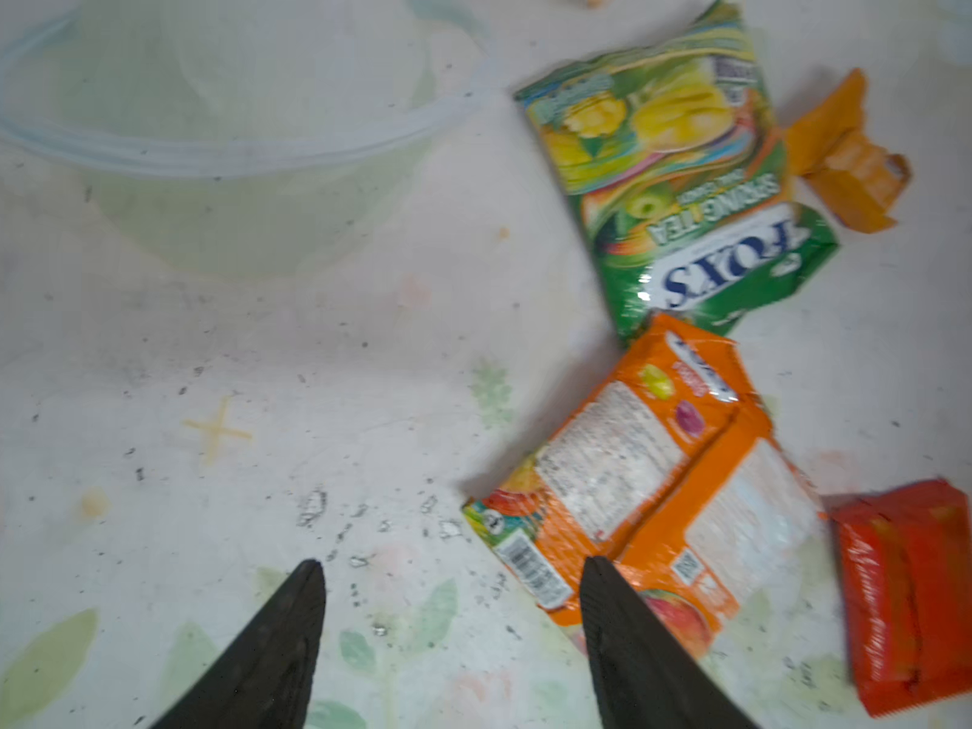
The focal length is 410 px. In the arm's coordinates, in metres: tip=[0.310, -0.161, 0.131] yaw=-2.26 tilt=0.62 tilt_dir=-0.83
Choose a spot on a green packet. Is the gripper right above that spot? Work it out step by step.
Green packet: pixel (659, 132)
Going straight down, the gripper lands at: (430, 492)
Offset right in the image ~ 0.116 m
Offset up in the image ~ 0.169 m
Image right, in the arm's axes = (cos(yaw), sin(yaw)) = (cos(-2.26), sin(-2.26)) = (-0.636, -0.772)
Image up, in the arm's axes = (-sin(yaw), cos(yaw)) = (0.772, -0.636)
Move = offset right * image right + offset up * image up = 0.116 * (-0.636, -0.772) + 0.169 * (0.772, -0.636) = (0.057, -0.197) m
New position = tip + move = (0.310, -0.161) + (0.057, -0.197) = (0.367, -0.358) m
Length of the move = sqrt(0.057**2 + (-0.197)**2) = 0.205 m
Lined up (within 0.02 m)? 0.205 >= 0.02, so no
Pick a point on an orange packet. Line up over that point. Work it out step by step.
Orange packet: pixel (857, 178)
Going straight down, the gripper lands at: (430, 492)
Offset right in the image ~ 0.242 m
Offset up in the image ~ 0.159 m
Image right, in the arm's axes = (cos(yaw), sin(yaw)) = (cos(-2.26), sin(-2.26)) = (-0.636, -0.772)
Image up, in the arm's axes = (-sin(yaw), cos(yaw)) = (0.772, -0.636)
Move = offset right * image right + offset up * image up = 0.242 * (-0.636, -0.772) + 0.159 * (0.772, -0.636) = (-0.031, -0.288) m
New position = tip + move = (0.310, -0.161) + (-0.031, -0.288) = (0.279, -0.449) m
Length of the move = sqrt((-0.031)**2 + (-0.288)**2) = 0.290 m
Lined up before moving (within 0.02 m)? 0.290 >= 0.02, so no
